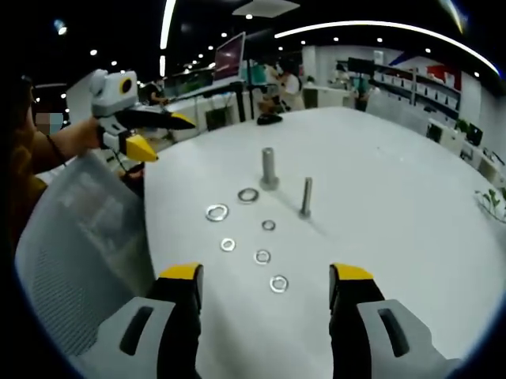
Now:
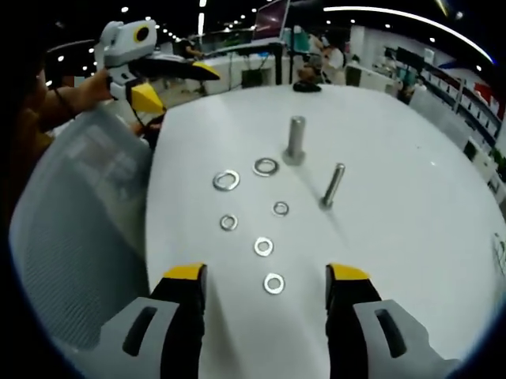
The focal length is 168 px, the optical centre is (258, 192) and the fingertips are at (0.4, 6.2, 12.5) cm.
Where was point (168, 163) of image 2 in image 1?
[159, 205]
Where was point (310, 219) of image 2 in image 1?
[295, 229]
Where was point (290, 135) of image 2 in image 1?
[263, 165]
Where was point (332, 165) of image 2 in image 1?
[302, 180]
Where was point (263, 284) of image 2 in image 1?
[269, 287]
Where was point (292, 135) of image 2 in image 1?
[265, 165]
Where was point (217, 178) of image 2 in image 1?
[208, 212]
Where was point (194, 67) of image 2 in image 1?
[172, 118]
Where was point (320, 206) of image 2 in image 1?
[300, 216]
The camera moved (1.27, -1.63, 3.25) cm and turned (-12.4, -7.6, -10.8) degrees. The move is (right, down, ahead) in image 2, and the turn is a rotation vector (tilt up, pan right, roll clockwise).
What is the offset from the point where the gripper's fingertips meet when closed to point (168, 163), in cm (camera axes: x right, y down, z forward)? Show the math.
Match in image 1: (159, 205)
Lens distortion: too large to triangulate
Estimated depth ≈ 24.5 cm
Right of the camera ≈ -15.0 cm
Down from the camera ≈ -4.9 cm
Offset = (right, down, depth) − fingertips = (-15.0, -4.9, 24.5) − (0.4, 6.2, 12.5) = (-15.4, -11.1, 12.0) cm
Is that point where the fingertips would close? no
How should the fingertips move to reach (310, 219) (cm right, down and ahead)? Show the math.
Match in image 1: (295, 229)
Lens distortion: small
Without the rotation = (295, 229) rotated by (12.4, 7.6, 10.8) degrees = (313, 201)
Disparity in y = 201 − 219 = -18 px
Pixels from centre = 201 − 192 = 9 px
Depth = (focal length × move down − pixels from centre × move ahead) ÷ disparity = (168 × (-1.63) − 9 × 3.25) ÷ (-18) = (-273.84 − 29.25) ÷ (-18) = -303.09 ÷ (-18) = 16.8 cm
Right of the camera ≈ 5.4 cm
Down from the camera ≈ 2.7 cm
Offset = (right, down, depth) − fingertips = (5.4, 2.7, 16.8) − (0.4, 6.2, 12.5) = (5.0, -3.5, 4.3) cm
Is that point where the fingertips would close? no
